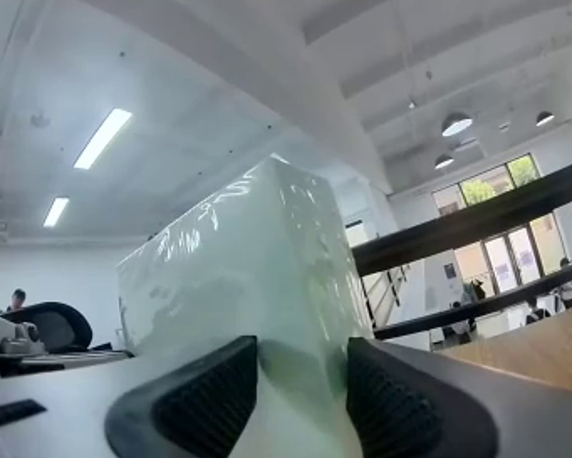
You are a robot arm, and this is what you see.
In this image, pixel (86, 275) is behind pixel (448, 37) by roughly 2.22 m.
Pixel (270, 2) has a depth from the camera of 2.29 m.
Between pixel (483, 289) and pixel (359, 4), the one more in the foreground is pixel (359, 4).
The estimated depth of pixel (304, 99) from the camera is 2.01 m.
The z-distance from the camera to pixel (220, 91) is 3.54 m.
